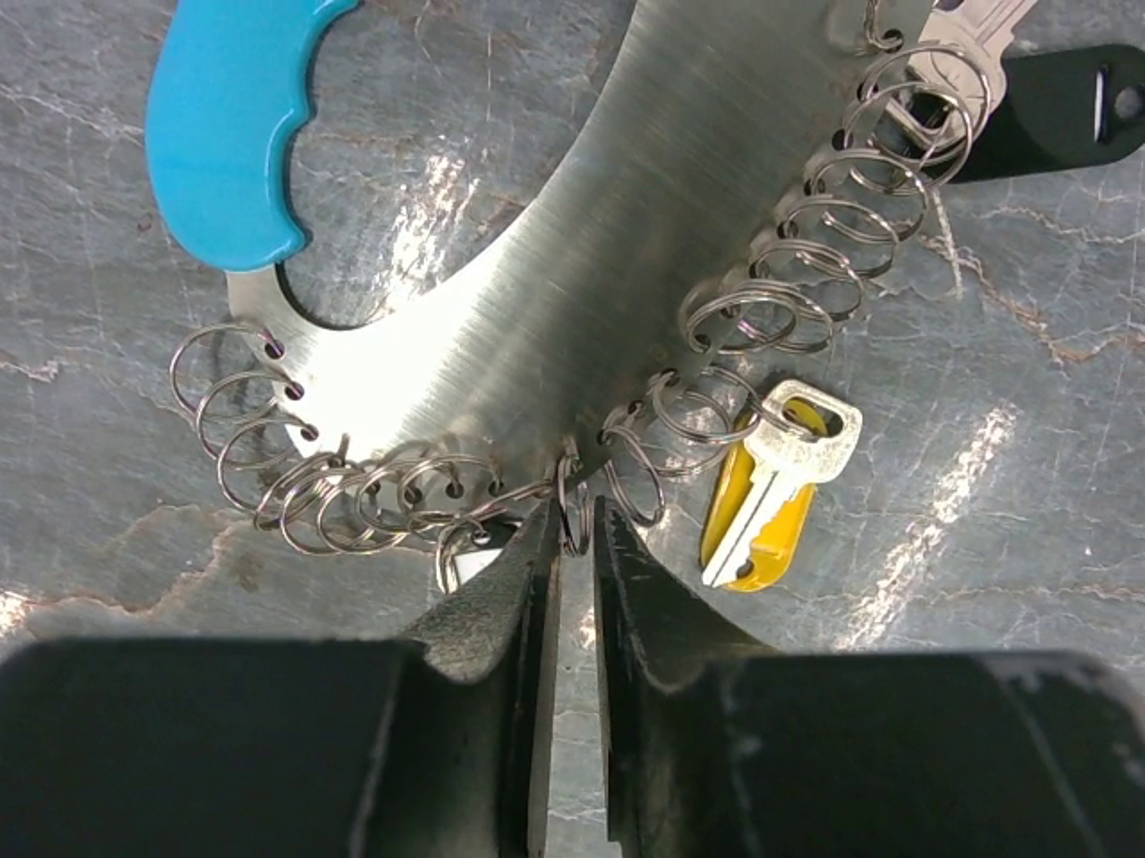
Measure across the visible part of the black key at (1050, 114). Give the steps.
Real span ≈ 2.2 cm
Edge pixels: (1043, 53), (1057, 169)
Span in the image = √((1057 - 1043)² + (169 - 53)²) = 117 px
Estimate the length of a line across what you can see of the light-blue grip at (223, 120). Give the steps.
Real span ≈ 2.8 cm
Edge pixels: (148, 104), (293, 136)
Span in the image = √((293 - 148)² + (136 - 104)²) = 148 px
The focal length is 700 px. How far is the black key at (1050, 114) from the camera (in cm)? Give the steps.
Distance = focal length · real span / span in the image = 700 · 2.2 / 117 = 13.2 cm
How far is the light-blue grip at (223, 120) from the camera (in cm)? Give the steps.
Distance = focal length · real span / span in the image = 700 · 2.8 / 148 = 13.2 cm
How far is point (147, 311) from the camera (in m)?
0.147
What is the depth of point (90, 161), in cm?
13.8
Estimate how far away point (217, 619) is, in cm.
17.1
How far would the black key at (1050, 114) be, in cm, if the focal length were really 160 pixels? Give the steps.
Distance = focal length · real span / span in the image = 160 · 2.2 / 117 = 3.0 cm
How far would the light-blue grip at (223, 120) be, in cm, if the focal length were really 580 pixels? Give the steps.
Distance = focal length · real span / span in the image = 580 · 2.8 / 148 = 11.0 cm
